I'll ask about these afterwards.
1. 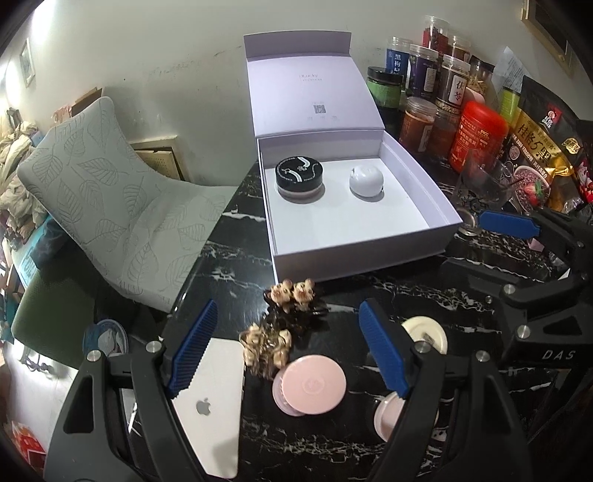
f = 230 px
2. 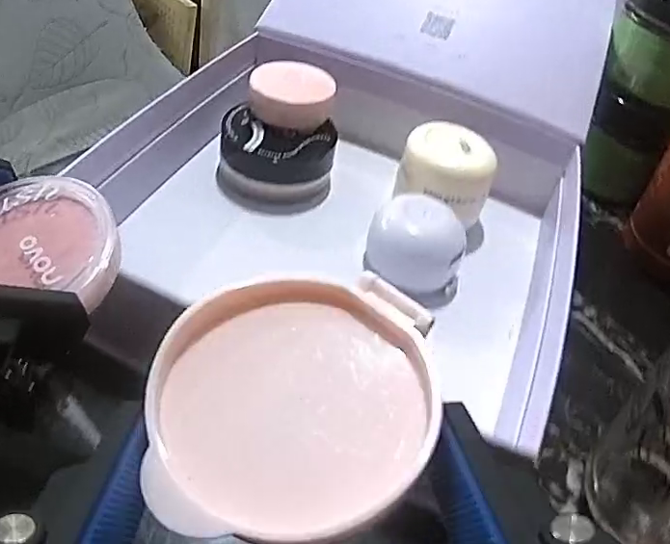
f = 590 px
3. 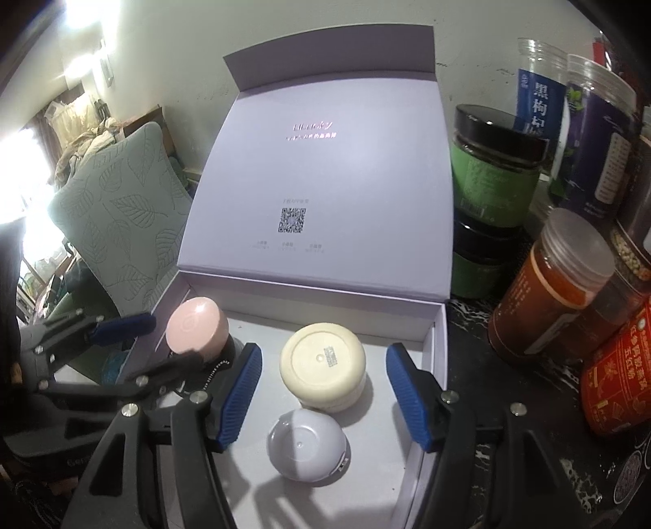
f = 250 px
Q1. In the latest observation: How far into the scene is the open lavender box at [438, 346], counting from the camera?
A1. 14.2 cm.

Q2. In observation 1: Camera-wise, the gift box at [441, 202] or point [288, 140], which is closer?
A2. The gift box at [441, 202].

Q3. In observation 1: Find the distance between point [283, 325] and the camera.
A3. 19.6 cm.

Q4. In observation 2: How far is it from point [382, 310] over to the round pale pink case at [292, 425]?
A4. 3.2 cm.

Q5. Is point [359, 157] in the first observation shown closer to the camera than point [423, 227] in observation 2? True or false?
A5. False.

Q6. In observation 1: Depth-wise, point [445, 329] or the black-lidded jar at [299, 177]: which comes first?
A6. Point [445, 329].

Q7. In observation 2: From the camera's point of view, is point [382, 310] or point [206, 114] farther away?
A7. Point [206, 114].

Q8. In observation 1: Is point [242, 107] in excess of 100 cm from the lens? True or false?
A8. False.

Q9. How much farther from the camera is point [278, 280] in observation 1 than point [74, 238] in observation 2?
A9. 7.9 cm.

